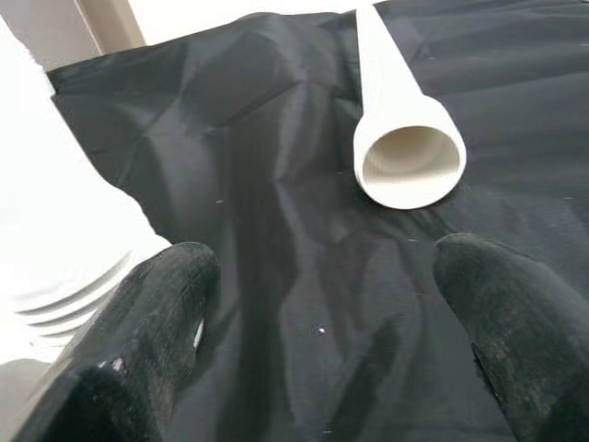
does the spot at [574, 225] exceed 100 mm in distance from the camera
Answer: Yes
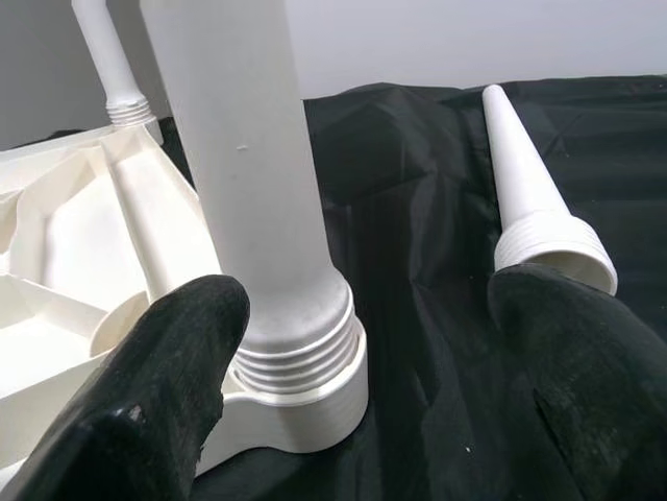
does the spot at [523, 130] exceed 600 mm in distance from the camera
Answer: No
